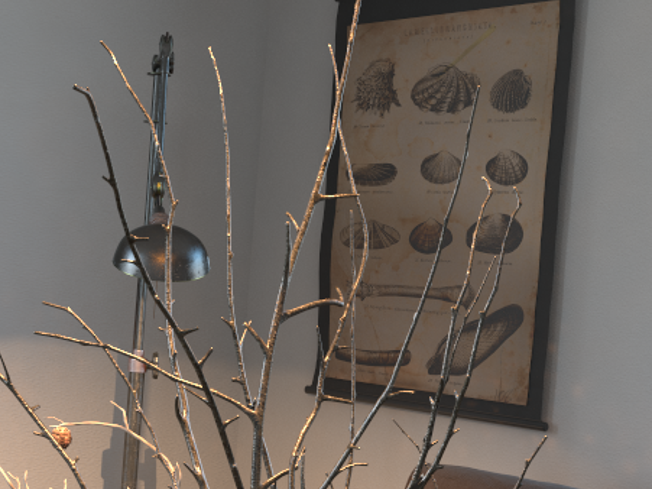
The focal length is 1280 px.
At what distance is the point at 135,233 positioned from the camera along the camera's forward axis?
6.34 feet

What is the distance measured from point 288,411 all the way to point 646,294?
3.86ft

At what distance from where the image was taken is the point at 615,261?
309 centimetres

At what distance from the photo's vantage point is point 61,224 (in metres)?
3.38

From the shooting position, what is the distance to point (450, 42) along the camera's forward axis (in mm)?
3411

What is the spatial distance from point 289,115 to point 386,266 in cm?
62

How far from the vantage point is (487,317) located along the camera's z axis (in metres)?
3.27

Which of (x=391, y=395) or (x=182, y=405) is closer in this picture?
(x=391, y=395)

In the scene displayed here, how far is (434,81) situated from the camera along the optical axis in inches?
135

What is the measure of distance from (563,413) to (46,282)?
1.36 meters

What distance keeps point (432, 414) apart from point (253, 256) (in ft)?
10.0

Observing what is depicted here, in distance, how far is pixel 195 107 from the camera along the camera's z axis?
3724mm

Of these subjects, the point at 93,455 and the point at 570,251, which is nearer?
the point at 570,251

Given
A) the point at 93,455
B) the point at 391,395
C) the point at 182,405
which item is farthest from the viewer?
the point at 93,455

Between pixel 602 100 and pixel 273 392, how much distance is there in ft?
4.25

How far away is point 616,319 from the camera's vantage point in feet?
10.1

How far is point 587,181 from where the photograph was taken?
3.16m

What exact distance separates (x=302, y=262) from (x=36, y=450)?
0.96 metres

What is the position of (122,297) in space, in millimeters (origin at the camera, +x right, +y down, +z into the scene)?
(-568, 146, 3542)

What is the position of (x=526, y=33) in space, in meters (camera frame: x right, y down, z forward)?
(0.49, -0.52, 3.26)

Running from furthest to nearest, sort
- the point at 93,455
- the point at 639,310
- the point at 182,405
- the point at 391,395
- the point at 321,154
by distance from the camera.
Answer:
the point at 321,154 > the point at 93,455 > the point at 639,310 > the point at 182,405 > the point at 391,395

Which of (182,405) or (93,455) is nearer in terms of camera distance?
(182,405)

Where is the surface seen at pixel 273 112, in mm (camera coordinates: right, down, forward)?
(-159, -396, 3889)
